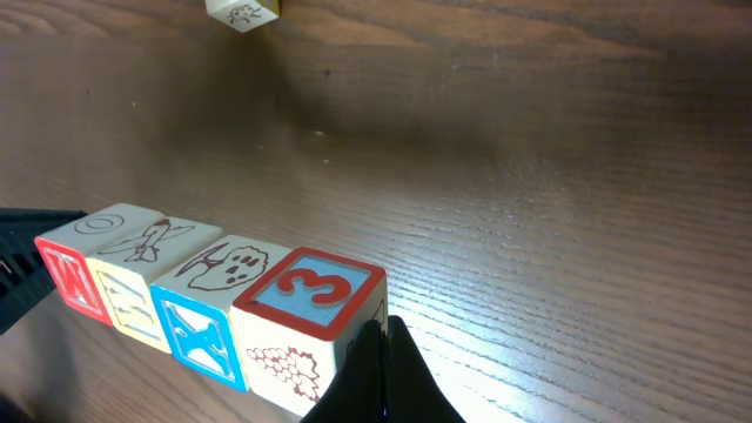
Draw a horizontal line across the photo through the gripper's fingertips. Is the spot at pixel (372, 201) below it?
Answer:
No.
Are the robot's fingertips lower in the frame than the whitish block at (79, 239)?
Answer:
Yes.
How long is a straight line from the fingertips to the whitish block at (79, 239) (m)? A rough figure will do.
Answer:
About 0.11 meters straight-line.
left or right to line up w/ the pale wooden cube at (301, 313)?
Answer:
Left.
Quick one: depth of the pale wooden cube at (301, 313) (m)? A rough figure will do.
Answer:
The camera is 0.09 meters from the pale wooden cube at (301, 313).
